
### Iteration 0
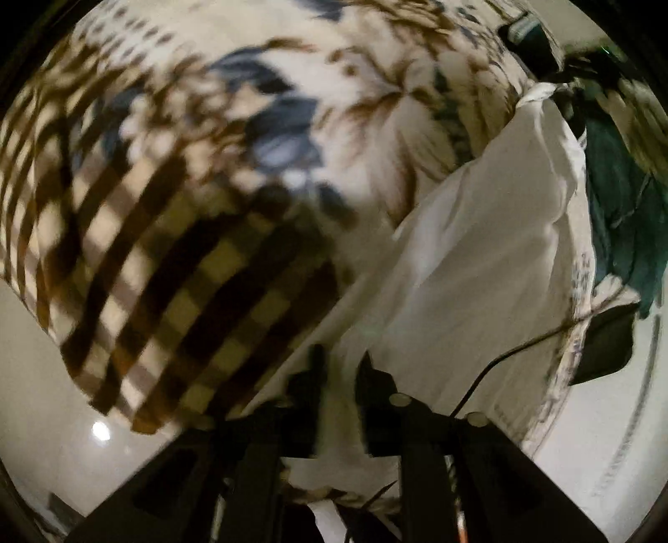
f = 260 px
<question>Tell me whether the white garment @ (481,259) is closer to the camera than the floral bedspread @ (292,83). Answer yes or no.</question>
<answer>No.</answer>
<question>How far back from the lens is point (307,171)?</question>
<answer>Depth: 119 mm.</answer>
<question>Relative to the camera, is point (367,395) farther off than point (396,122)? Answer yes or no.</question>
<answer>No.</answer>
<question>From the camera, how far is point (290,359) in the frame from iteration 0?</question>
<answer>Roughly 125 mm.</answer>

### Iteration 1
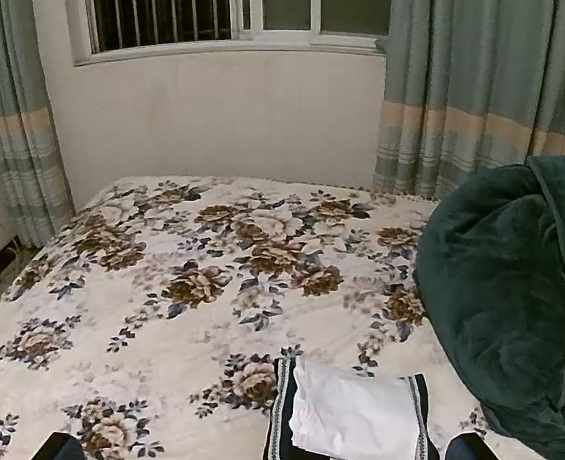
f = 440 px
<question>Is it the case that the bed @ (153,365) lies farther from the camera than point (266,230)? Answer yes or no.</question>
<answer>No.</answer>
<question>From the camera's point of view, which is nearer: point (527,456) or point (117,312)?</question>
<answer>Pretty sure it's point (527,456).</answer>
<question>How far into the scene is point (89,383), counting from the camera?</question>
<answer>Its depth is about 826 mm.</answer>
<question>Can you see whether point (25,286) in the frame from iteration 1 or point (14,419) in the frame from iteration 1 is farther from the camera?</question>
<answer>It would be point (25,286) in the frame from iteration 1.</answer>
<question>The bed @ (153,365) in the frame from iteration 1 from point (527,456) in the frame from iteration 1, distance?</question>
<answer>They're about 816 mm apart.</answer>
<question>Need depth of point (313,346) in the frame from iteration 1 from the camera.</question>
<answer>It's roughly 955 mm from the lens.</answer>
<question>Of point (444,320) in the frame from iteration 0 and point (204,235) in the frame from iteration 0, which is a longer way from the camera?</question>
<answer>Point (444,320) in the frame from iteration 0, I'd say.</answer>
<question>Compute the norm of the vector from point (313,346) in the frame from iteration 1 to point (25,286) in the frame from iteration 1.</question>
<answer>Straight line: 847 mm.</answer>
